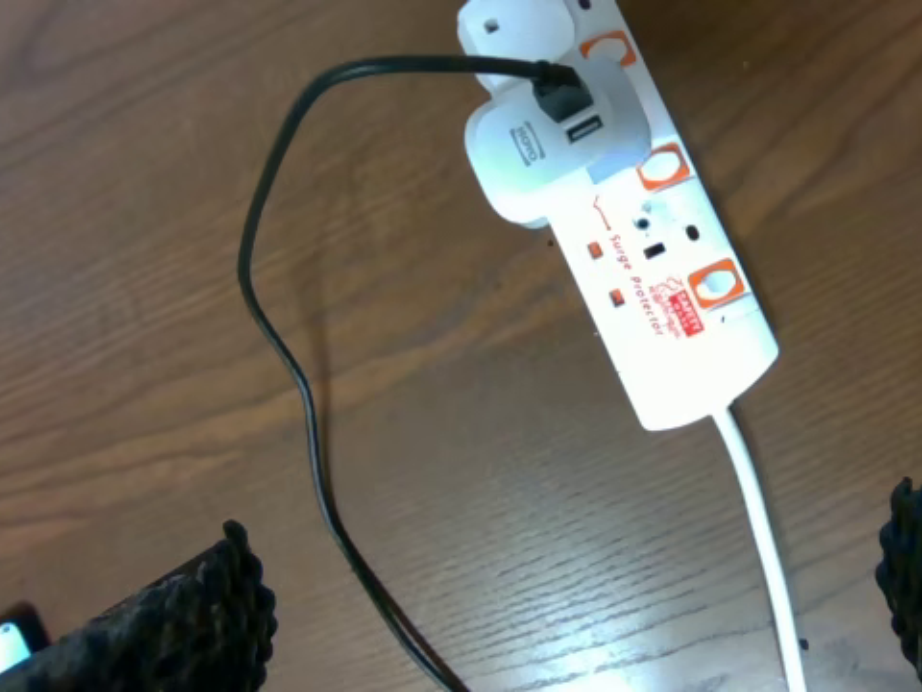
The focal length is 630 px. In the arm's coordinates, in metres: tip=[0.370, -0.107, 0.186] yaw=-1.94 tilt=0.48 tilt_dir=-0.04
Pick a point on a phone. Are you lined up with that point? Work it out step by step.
Phone: at (10, 637)
Where the gripper would land: (625, 430)
Gap right in the image ≈ -0.337 m
Gap up in the image ≈ -0.124 m
Image right, in the arm's axes = (cos(yaw), sin(yaw)) = (cos(-1.94), sin(-1.94)) = (-0.361, -0.933)
Image up, in the arm's axes = (-sin(yaw), cos(yaw)) = (0.933, -0.361)
Move = gap right * image right + gap up * image up = -0.337 * (-0.361, -0.933) + (-0.124) * (0.933, -0.361) = (0.006, 0.359) m
Target = tip + move = (0.370, -0.107) + (0.006, 0.359) = (0.376, 0.252) m
Distance to move = sqrt(0.006^2 + 0.359^2) = 0.359 m
Lined up (within 0.02 m)? 0.359 >= 0.02, so no
